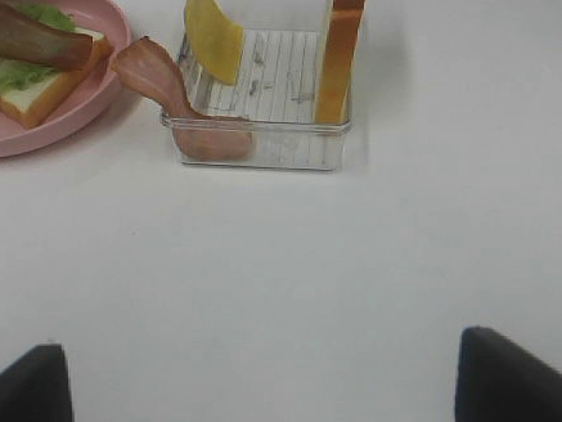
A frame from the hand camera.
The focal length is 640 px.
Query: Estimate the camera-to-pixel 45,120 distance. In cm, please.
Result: 50.3
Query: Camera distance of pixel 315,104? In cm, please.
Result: 46.9
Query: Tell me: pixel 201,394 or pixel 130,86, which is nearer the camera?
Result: pixel 201,394
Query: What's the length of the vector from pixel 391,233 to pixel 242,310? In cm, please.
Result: 11.5
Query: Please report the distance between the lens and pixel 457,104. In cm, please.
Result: 51.7
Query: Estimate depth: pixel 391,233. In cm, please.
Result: 43.4
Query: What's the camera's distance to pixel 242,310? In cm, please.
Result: 39.6
